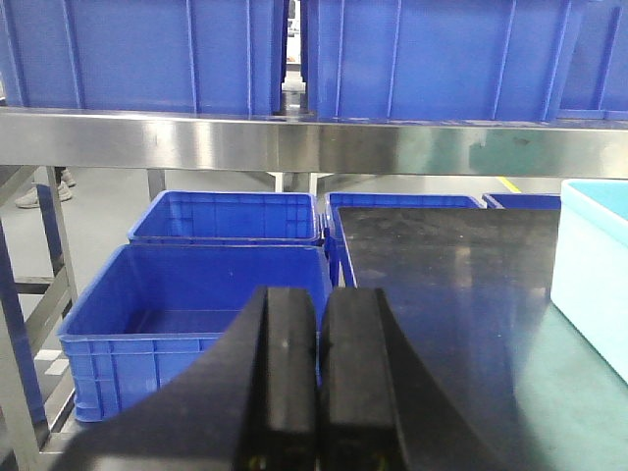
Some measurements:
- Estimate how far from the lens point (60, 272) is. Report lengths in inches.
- About 46.9 inches.
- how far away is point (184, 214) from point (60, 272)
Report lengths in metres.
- About 0.326 metres.
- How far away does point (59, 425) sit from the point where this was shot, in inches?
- About 29.9 inches.
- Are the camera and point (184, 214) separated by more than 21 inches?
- Yes.
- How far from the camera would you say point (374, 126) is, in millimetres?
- About 562 millimetres.
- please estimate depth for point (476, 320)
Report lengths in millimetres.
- About 385 millimetres.
